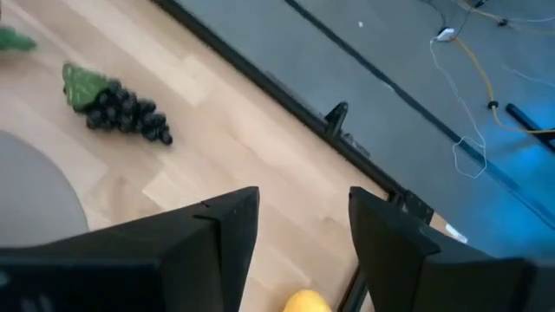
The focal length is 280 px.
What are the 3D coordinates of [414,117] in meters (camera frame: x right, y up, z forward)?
(0.839, 0.233, 1.711)

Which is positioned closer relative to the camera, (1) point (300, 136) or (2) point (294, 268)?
(2) point (294, 268)

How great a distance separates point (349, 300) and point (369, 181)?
19.7 cm

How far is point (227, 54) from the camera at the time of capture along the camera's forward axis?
47.2 cm

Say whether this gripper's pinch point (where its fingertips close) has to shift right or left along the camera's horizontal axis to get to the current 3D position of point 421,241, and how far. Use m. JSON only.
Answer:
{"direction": "right", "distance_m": 0.024}

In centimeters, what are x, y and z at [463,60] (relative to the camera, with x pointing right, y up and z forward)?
(141.1, 72.1, 210.2)

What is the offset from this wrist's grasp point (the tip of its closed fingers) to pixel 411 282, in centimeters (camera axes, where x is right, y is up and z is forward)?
(2.2, -1.2, -4.3)

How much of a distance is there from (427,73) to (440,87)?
129 mm

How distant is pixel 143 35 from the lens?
0.44 meters

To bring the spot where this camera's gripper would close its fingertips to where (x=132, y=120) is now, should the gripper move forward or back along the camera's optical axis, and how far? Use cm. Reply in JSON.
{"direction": "forward", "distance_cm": 24.2}

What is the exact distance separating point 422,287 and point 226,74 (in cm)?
45.6

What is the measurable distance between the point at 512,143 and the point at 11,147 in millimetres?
2558

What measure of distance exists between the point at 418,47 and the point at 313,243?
6.607 feet

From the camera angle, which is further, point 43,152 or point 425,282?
point 43,152

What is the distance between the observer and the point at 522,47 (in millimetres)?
2446

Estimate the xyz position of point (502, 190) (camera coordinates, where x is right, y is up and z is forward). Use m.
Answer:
(1.428, -0.221, 1.757)

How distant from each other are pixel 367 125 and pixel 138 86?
132.8 centimetres

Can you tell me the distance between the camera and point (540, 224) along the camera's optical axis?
176.1 cm

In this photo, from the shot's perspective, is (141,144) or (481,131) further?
(481,131)

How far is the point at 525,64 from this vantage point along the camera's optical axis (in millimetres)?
2367

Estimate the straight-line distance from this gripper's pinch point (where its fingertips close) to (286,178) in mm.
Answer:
335

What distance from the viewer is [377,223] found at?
8.2 cm

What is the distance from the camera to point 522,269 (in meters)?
0.04

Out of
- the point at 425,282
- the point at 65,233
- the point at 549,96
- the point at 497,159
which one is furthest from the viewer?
the point at 549,96

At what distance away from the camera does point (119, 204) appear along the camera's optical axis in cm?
35.2

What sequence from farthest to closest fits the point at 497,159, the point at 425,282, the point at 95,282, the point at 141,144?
the point at 497,159, the point at 141,144, the point at 425,282, the point at 95,282

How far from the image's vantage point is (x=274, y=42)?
1.52m
